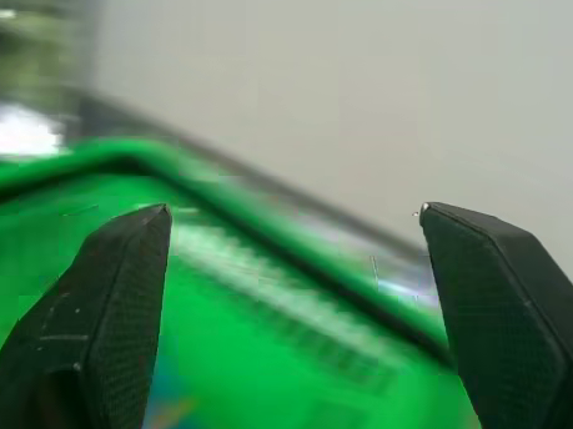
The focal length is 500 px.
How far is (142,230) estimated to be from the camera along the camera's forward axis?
0.275 feet

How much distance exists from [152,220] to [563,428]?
0.229 feet

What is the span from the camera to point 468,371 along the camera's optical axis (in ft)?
0.267

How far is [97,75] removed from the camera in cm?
82.6

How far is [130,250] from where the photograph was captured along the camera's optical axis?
3.04 inches

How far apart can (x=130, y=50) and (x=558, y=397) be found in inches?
33.10

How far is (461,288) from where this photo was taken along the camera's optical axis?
8.5 centimetres

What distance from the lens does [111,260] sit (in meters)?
0.074

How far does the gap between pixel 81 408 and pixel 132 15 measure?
82.9 cm

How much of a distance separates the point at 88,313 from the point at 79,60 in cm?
87.8

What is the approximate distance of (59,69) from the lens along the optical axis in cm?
83.3

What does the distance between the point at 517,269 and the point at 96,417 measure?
6.1cm

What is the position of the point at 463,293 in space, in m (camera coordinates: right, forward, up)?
(0.029, 0.084, -0.013)

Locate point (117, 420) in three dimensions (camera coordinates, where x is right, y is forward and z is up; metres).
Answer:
(-0.023, 0.067, -0.028)

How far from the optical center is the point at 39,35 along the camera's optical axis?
32.36 inches

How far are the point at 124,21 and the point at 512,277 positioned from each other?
2.755 ft

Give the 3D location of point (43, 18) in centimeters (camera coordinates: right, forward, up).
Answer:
(-42.3, 81.7, 34.3)

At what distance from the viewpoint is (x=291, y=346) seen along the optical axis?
0.239 metres
